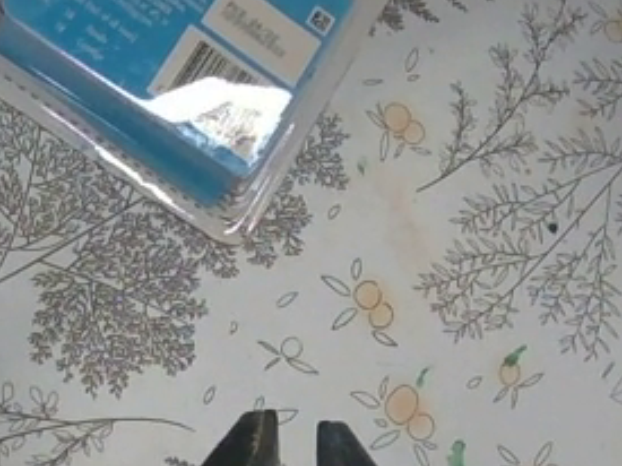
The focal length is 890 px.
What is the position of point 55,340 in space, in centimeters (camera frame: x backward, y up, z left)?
(-24.3, -3.0, 7.1)

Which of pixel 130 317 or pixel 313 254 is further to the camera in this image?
pixel 313 254

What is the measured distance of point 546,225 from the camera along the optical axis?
31.6cm

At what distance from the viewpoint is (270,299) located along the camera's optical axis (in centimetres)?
27.0

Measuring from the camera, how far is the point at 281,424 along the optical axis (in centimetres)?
26.4

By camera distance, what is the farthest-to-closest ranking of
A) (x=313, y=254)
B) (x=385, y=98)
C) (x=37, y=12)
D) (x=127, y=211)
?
1. (x=385, y=98)
2. (x=313, y=254)
3. (x=127, y=211)
4. (x=37, y=12)

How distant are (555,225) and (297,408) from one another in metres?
0.12

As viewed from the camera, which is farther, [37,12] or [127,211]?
[127,211]

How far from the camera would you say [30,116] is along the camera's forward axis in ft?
0.83

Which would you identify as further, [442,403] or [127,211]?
[442,403]

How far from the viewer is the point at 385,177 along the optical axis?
294 mm

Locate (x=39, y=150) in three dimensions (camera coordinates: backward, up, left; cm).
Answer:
(-25.2, 2.3, 7.6)

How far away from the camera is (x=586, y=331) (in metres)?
0.31

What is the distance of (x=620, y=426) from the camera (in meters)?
0.31

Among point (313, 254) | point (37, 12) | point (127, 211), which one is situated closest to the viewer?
point (37, 12)

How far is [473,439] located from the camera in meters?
0.29

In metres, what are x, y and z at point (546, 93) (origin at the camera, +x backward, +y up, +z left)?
(-0.327, 0.049, -0.085)

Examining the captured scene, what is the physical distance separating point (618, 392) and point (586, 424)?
19mm

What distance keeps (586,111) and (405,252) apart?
96 mm

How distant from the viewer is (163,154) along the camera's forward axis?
10.06 inches

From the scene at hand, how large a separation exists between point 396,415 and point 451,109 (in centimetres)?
10.6

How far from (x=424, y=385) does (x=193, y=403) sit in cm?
7.7

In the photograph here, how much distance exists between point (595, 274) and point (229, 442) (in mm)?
226
